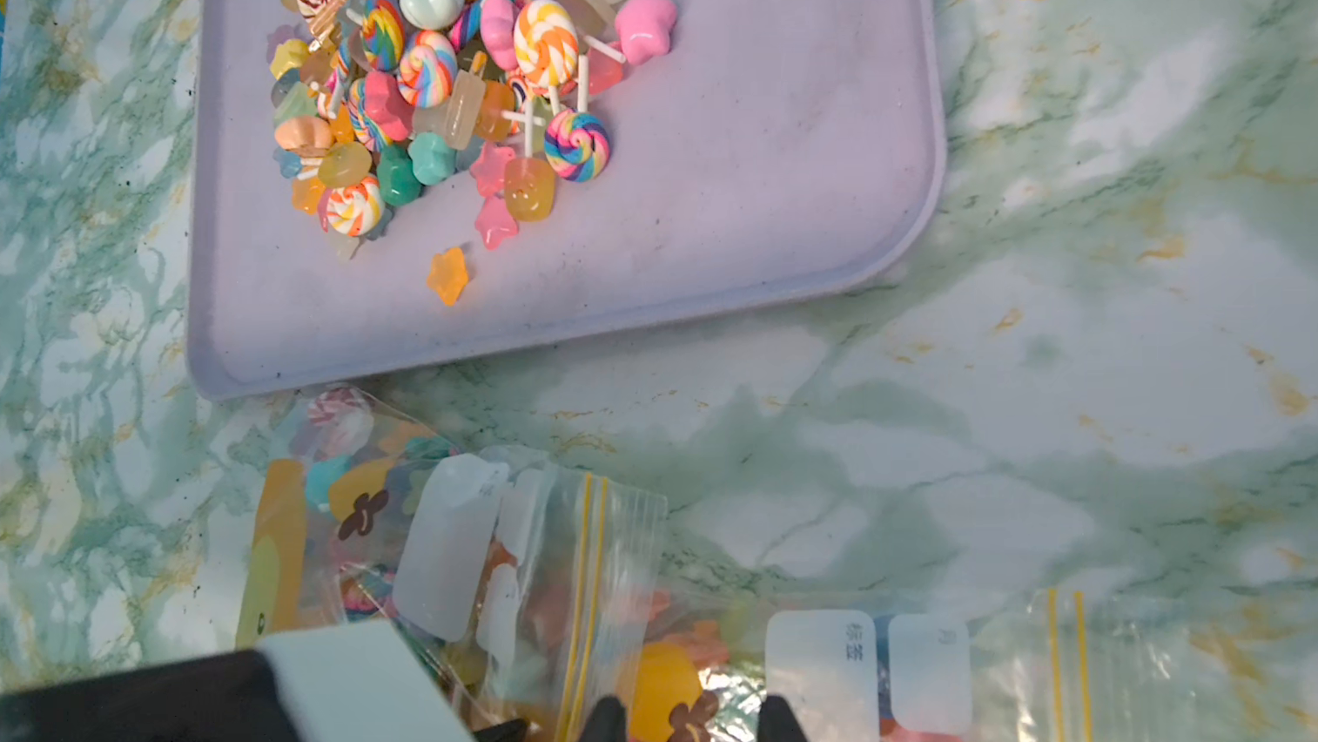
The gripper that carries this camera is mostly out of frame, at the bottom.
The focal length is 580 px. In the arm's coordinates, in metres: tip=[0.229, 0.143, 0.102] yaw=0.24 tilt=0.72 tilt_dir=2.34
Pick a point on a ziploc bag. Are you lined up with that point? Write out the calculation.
Ziploc bag: pixel (1004, 737)
Going straight down, the gripper lands at: (781, 633)
Offset right in the picture ≈ 0.052 m
Offset up in the picture ≈ -0.020 m
Picture right, in the arm's axes = (cos(yaw), sin(yaw)) = (cos(0.24), sin(0.24)) = (0.971, 0.238)
Picture up, in the arm's axes = (-sin(yaw), cos(yaw)) = (-0.238, 0.971)
Move = offset right * picture right + offset up * picture up = 0.052 * (0.971, 0.238) + (-0.020) * (-0.238, 0.971) = (0.055, -0.007) m
New position = tip + move = (0.229, 0.143) + (0.055, -0.007) = (0.284, 0.136) m
Distance to move = sqrt(0.055^2 + (-0.007)^2) = 0.055 m
Lined up (within 0.02 m)? 0.055 >= 0.02, so no
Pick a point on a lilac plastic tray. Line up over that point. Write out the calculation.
Lilac plastic tray: pixel (766, 188)
Going straight down, the gripper lands at: (781, 633)
Offset right in the picture ≈ -0.008 m
Offset up in the picture ≈ 0.129 m
Picture right, in the arm's axes = (cos(yaw), sin(yaw)) = (cos(0.24), sin(0.24)) = (0.971, 0.238)
Picture up, in the arm's axes = (-sin(yaw), cos(yaw)) = (-0.238, 0.971)
Move = offset right * picture right + offset up * picture up = -0.008 * (0.971, 0.238) + 0.129 * (-0.238, 0.971) = (-0.038, 0.123) m
New position = tip + move = (0.229, 0.143) + (-0.038, 0.123) = (0.191, 0.266) m
Distance to move = sqrt((-0.038)^2 + 0.123^2) = 0.129 m
Lined up before the move (within 0.02 m)? 0.129 >= 0.02, so no
